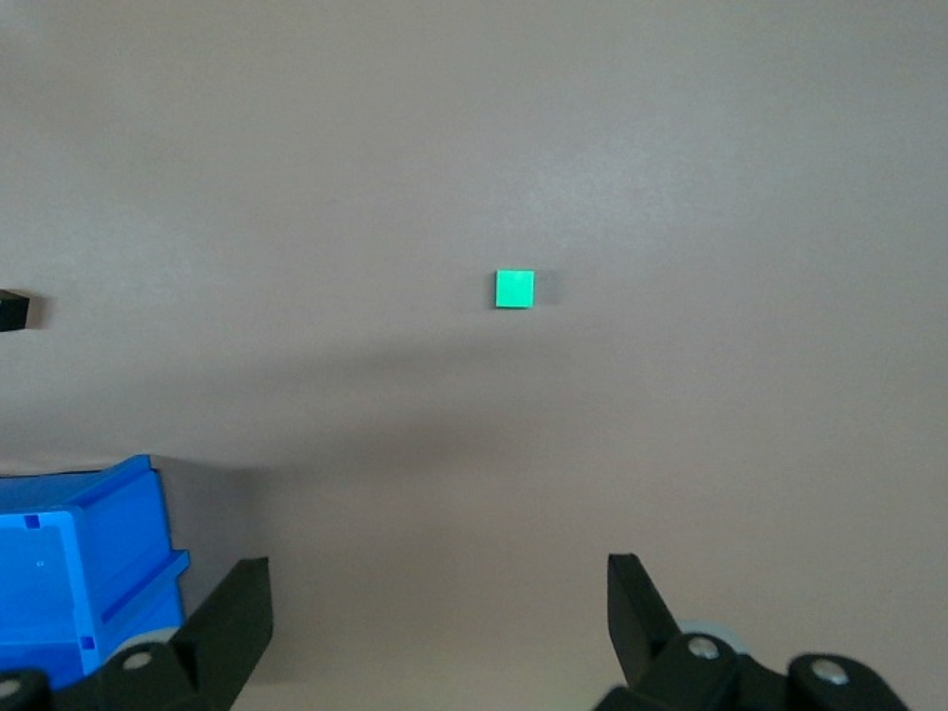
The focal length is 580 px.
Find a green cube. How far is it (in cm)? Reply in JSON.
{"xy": [514, 282], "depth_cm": 54.9}
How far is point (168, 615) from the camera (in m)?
0.628
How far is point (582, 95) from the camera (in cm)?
54.2
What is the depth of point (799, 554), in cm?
60.1
